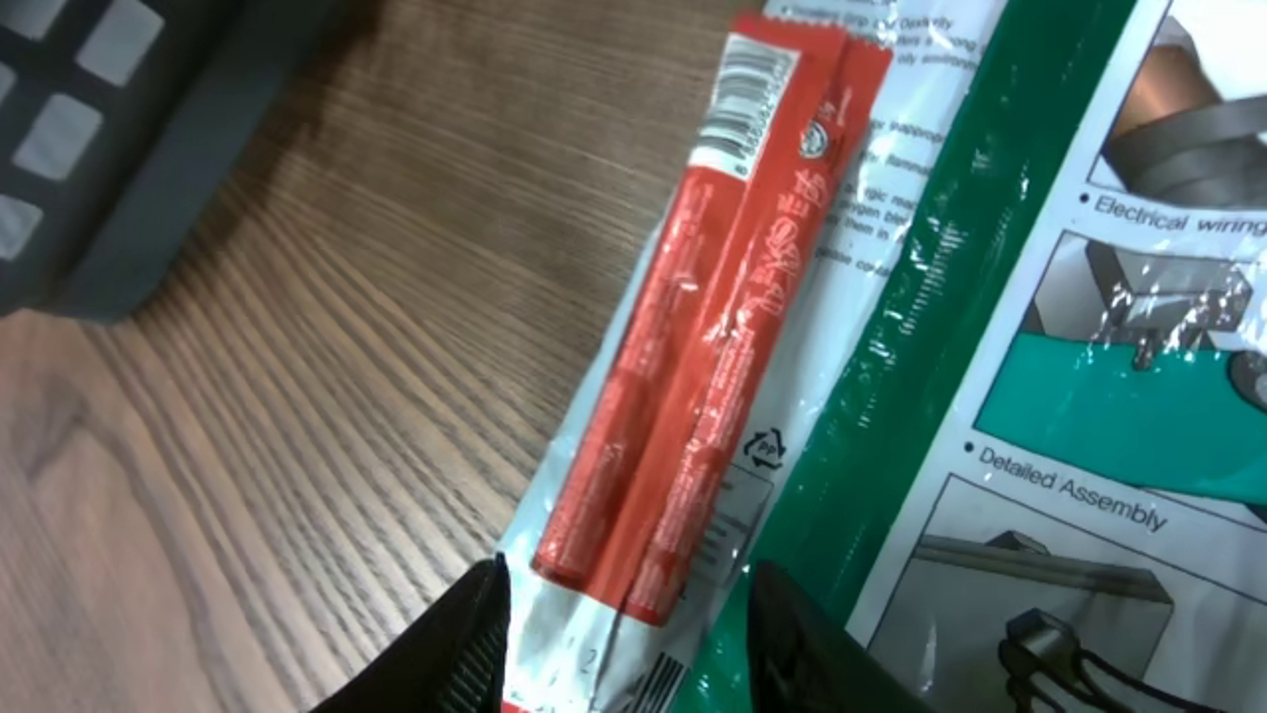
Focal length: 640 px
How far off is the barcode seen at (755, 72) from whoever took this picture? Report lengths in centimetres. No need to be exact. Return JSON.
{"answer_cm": 13}

